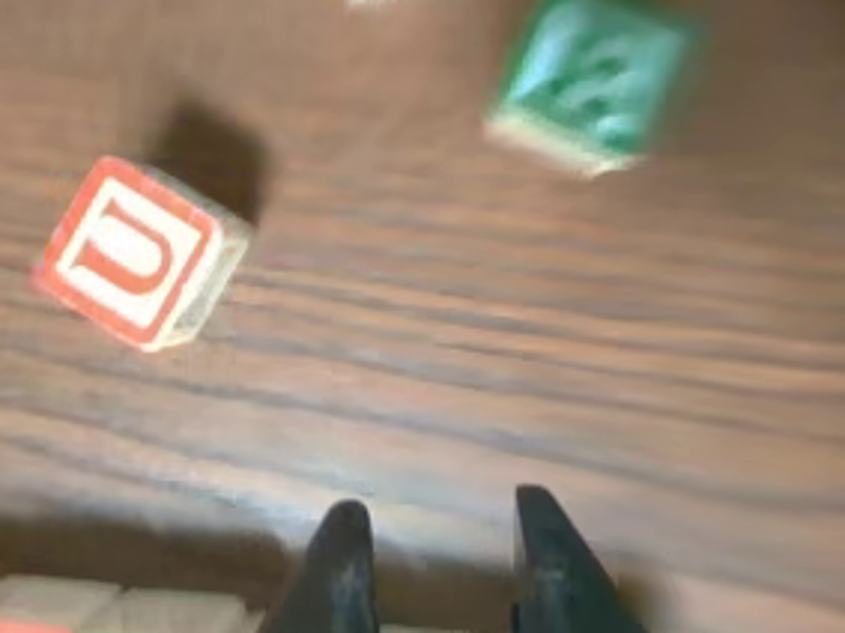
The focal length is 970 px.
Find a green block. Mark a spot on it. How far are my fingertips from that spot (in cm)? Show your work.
Where the fingertips would meet: at (414, 581), depth: about 9.5 cm
Green block: at (601, 52), depth: about 19.4 cm
Ahead = object depth - fingertip depth = 19.4 - 9.5 = 9.9 cm
Right of the fingertips: about 3.7 cm
Down from the fingertips: about -6.9 cm
Distance = sqrt(ahead^2 + right^2 + down^2) = sqrt(9.9^2 + 3.7^2 + (-6.9)^2) = 12.6 cm
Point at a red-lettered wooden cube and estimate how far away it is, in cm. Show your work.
Pixel: (144, 249)
Edge pixels: (101, 323), (184, 185)
Size in the image = sqrt((184 - 101)^2 + (323 - 185)^2) = 161 px
True size: about 3.3 cm
Distance from the camera = focal length * true size / size in the image = 970 * 3.3 / 161 = 19.9 cm
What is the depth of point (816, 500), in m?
0.216
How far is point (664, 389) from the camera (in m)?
0.220
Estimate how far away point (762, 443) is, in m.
0.218
